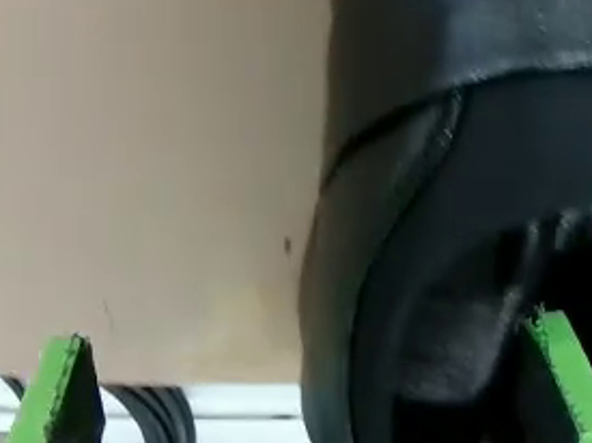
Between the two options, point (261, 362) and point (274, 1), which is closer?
point (274, 1)

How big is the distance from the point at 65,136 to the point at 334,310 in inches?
3.73

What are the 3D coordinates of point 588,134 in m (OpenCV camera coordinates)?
(0.041, -0.011, 0.103)

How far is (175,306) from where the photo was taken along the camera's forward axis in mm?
216

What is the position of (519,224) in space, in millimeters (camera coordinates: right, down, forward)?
(31, 1, 105)

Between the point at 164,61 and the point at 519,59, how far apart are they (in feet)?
0.331

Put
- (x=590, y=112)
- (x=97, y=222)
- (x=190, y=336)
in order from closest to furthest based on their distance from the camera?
(x=590, y=112), (x=97, y=222), (x=190, y=336)

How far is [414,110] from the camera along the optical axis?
11.0 centimetres

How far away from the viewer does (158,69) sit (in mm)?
181

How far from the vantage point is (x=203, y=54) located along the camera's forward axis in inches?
7.14

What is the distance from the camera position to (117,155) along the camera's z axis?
19.0 centimetres

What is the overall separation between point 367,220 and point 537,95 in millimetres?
31

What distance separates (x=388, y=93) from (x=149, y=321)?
0.415 ft

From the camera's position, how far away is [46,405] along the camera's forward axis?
113 millimetres

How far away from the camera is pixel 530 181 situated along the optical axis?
0.104 m

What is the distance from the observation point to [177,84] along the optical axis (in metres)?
0.184

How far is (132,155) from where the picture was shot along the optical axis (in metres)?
0.191

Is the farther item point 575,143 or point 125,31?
point 125,31

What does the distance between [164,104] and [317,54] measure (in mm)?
39

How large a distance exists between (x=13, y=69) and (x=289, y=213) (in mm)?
81

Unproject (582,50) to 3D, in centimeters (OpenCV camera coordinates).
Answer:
(4.0, -2.3, 10.2)

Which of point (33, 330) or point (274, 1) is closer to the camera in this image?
point (274, 1)

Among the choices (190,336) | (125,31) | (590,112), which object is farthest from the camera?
(190,336)
